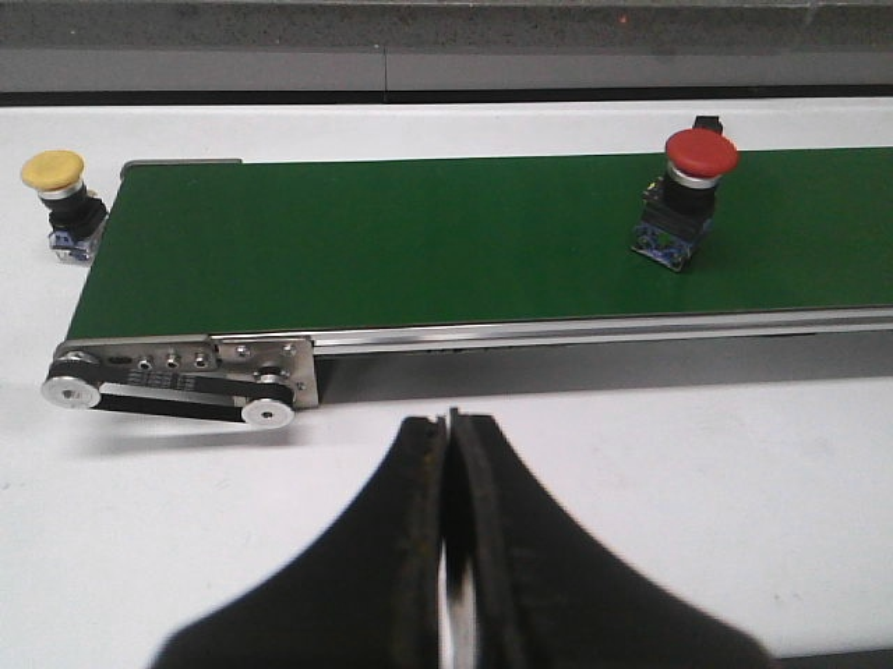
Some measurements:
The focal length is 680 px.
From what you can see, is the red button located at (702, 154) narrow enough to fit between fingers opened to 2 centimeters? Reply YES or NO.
NO.
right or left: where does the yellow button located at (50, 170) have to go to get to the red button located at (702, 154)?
Right.
